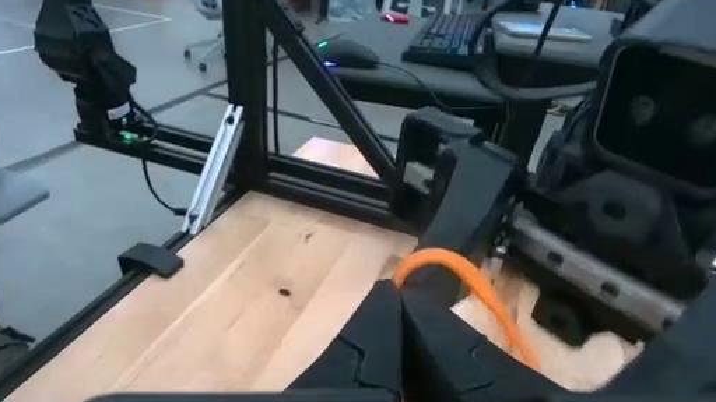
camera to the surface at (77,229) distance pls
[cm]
~173.0 cm

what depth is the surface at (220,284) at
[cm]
~42.4 cm

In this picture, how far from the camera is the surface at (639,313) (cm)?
~14.4 cm

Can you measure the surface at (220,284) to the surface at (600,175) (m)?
~0.355 m

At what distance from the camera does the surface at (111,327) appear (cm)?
~37.0 cm

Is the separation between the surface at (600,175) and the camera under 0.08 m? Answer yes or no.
no

